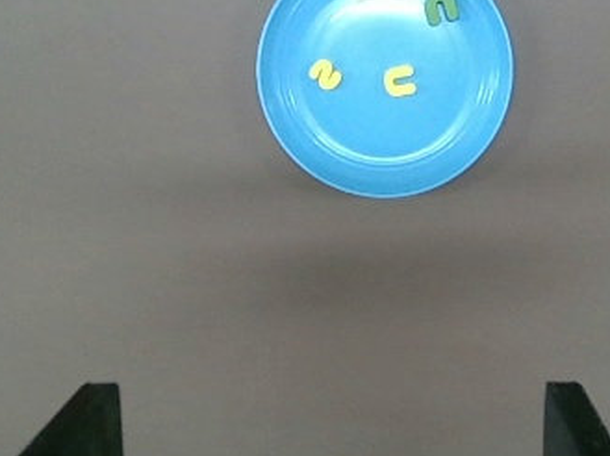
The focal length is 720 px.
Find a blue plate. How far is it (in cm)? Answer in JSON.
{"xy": [384, 67], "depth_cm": 57.2}
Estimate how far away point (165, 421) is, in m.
0.625
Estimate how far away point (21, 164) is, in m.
0.594
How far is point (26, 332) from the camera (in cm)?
61.5
